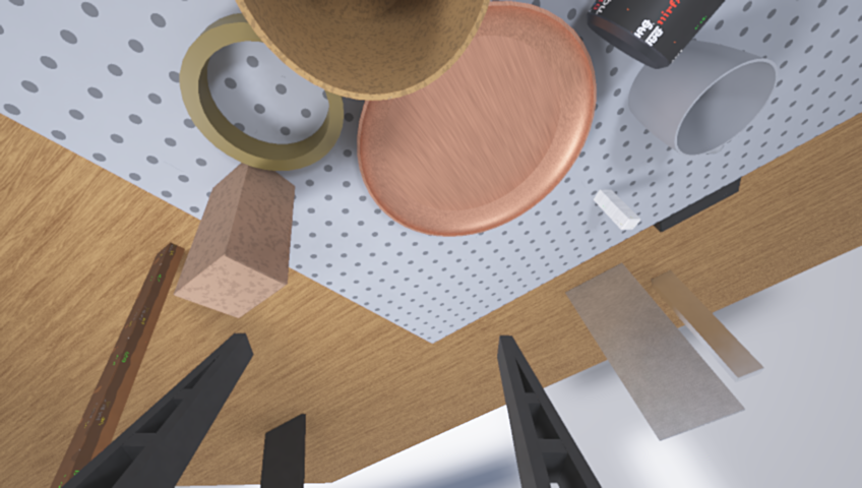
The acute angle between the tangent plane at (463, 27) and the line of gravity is 0 deg.
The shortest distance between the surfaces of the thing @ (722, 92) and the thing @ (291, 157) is 0.25 metres.
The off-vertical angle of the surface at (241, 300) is 90 deg.
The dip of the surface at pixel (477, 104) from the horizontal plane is 0 deg.
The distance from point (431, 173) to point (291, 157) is 0.12 metres.
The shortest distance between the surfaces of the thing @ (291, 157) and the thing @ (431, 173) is 0.01 metres.
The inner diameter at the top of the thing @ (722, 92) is 0.07 metres.
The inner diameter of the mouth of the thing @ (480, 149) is 0.20 metres.
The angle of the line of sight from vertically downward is 48 deg.
